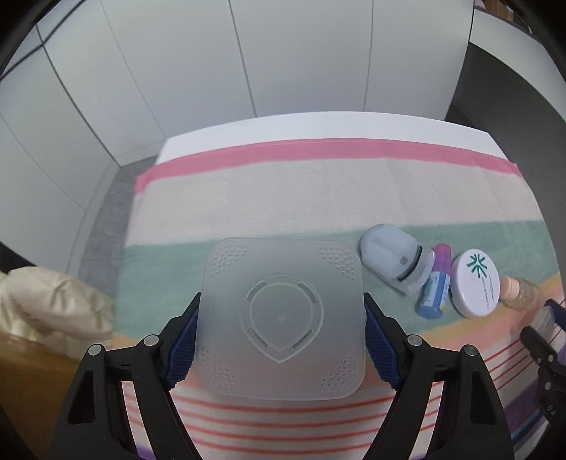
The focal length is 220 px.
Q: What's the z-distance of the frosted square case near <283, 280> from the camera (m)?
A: Looks like 0.100 m.
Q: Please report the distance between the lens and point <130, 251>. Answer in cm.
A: Maybe 17.4 cm.
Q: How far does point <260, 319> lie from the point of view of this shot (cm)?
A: Roughly 9.3 cm from the viewpoint.
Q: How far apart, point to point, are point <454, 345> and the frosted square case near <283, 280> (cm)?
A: That's roughly 14.2 cm.
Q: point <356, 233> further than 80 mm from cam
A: Yes.
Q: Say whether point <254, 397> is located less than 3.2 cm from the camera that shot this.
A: No.
